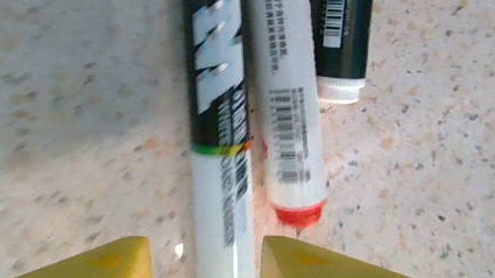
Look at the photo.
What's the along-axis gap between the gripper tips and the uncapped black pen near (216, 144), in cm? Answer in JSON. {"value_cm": 3}
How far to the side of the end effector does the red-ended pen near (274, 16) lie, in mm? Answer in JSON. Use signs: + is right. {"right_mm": 17}
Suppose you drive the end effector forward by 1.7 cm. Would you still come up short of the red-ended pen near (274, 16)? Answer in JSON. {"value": true}
